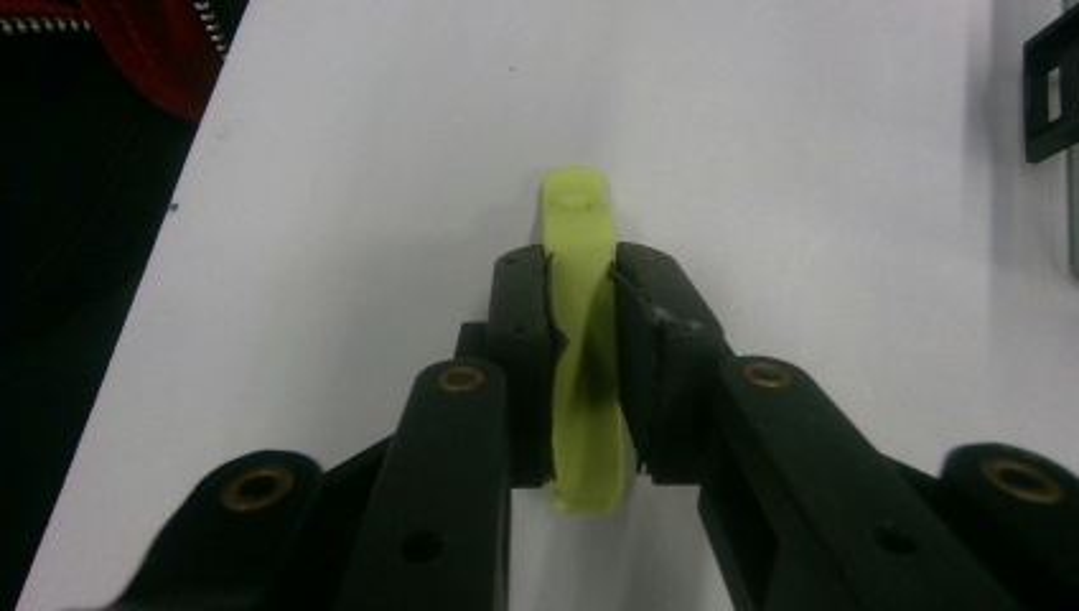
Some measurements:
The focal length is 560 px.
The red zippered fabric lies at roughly 13.0 centimeters from the camera.
